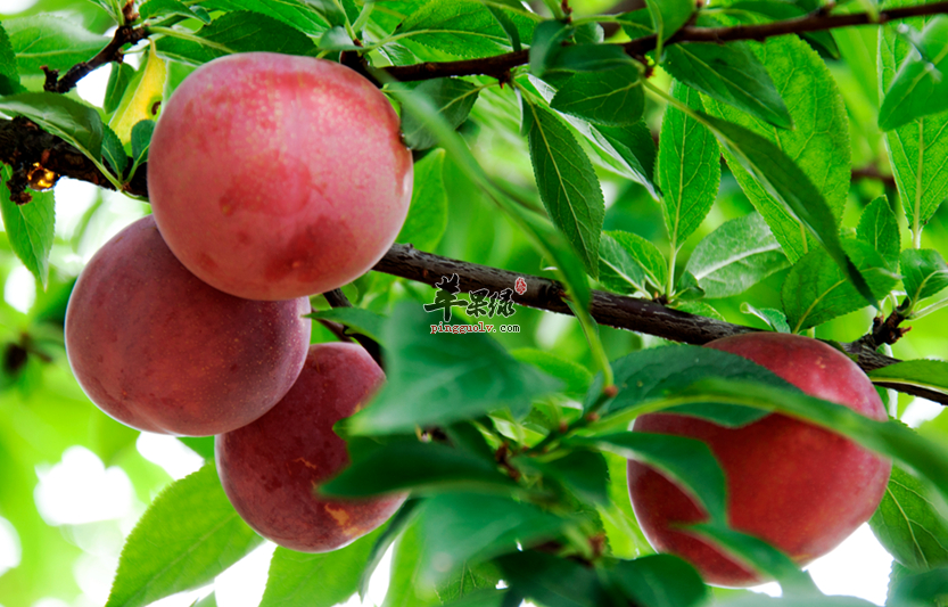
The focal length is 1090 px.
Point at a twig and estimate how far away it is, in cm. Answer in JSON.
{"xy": [95, 62], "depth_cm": 25.9}
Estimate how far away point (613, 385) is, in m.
0.197
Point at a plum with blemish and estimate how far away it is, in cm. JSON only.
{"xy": [278, 175], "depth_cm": 19.7}
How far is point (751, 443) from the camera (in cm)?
22.1
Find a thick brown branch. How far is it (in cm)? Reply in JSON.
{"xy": [601, 308], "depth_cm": 26.2}
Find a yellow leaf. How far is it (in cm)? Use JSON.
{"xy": [140, 97], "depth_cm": 29.1}
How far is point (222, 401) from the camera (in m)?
0.237
